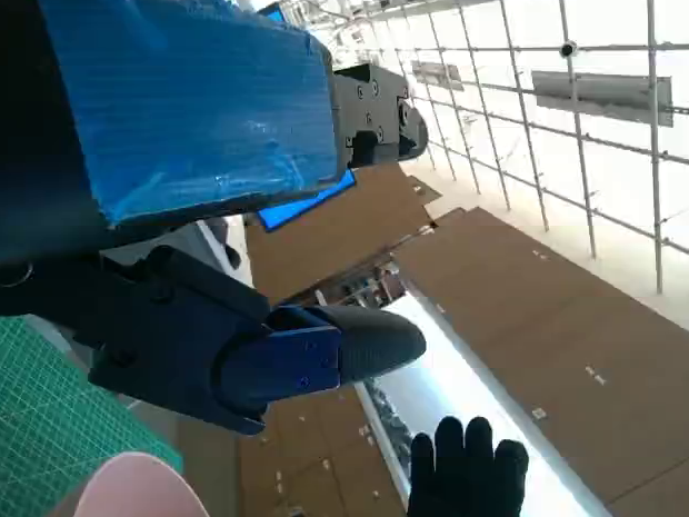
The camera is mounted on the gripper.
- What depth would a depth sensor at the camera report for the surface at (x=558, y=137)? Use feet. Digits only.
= 11.1
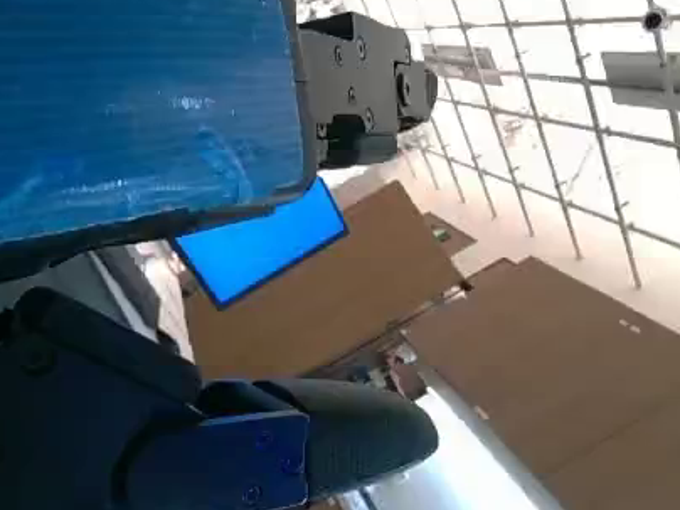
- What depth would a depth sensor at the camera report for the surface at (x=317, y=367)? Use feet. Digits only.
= 13.3
